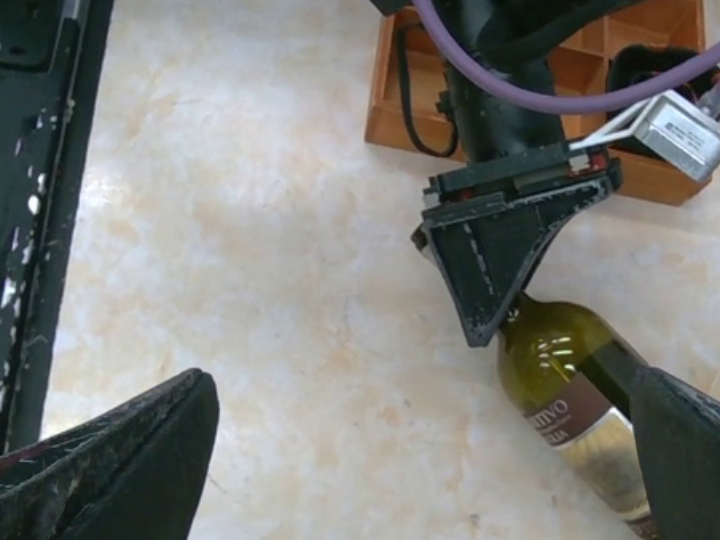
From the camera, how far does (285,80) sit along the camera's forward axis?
529 millimetres

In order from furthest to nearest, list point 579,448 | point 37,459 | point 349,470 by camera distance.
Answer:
1. point 349,470
2. point 579,448
3. point 37,459

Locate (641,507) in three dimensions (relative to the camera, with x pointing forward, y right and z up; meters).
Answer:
(0.364, 0.157, -0.133)

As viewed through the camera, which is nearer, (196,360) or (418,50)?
(196,360)

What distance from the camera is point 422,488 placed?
1.432 feet

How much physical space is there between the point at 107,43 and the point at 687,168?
409 millimetres

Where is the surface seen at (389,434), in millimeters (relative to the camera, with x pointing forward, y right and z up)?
(446, 20, -107)

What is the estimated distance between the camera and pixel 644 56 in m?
0.490

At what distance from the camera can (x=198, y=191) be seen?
19.25 inches

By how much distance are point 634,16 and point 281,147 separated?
1.064ft

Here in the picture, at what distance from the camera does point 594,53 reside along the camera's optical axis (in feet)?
1.696

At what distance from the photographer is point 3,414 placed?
1.395 ft

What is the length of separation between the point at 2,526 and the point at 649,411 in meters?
0.110

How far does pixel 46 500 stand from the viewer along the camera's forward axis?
3.47 inches

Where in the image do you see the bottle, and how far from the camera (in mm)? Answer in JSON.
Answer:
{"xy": [559, 383], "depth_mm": 366}

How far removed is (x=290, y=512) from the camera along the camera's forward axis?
1.389ft

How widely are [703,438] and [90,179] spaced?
0.453 m
